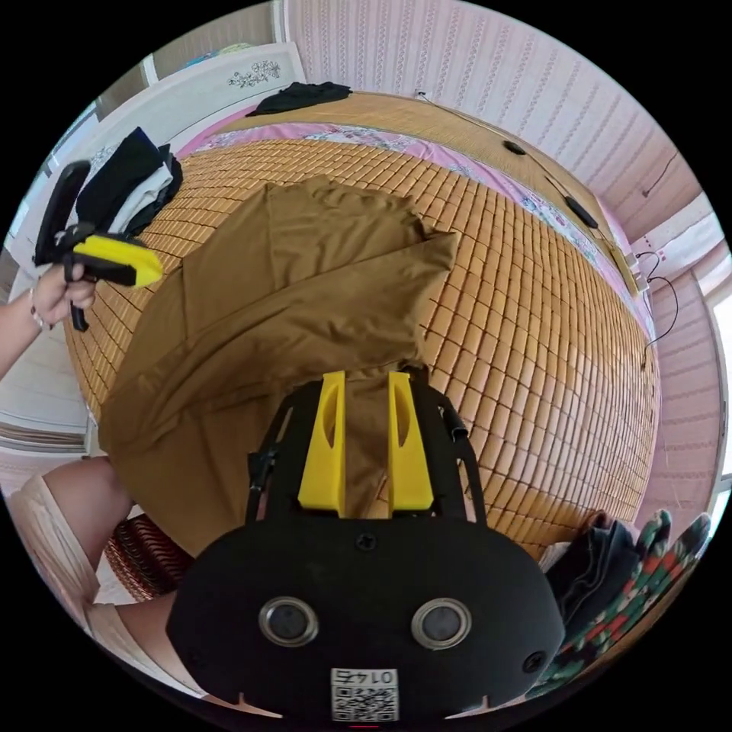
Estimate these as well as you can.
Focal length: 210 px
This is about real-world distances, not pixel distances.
Q1. How far is it from the spot at pixel (x=528, y=300) over to the spot at pixel (x=502, y=300)?
A1. roughly 5.2cm

Q2. From the camera's point of view, is the spot at pixel (x=447, y=528) or the spot at pixel (x=502, y=300) farther away?
A2. The spot at pixel (x=502, y=300), it's more distant.

Q3. Tell me the distance from the viewpoint to the spot at pixel (x=258, y=318).
A3. Its depth is about 21.9cm.

Q4. the depth at the spot at pixel (x=325, y=194)?
A4. 25.6cm or so.

Q5. Which one's nearer, the spot at pixel (x=481, y=460) or the spot at pixel (x=528, y=300)?
A5. The spot at pixel (x=481, y=460) sits closer.

Q6. How far away does the spot at pixel (x=540, y=428) sit from the point where this was shot?
A6. 20.7cm, roughly.

Q7. What's the 3D distance the spot at pixel (x=258, y=318) to the spot at pixel (x=481, y=460)?
A7. Roughly 29.1cm.

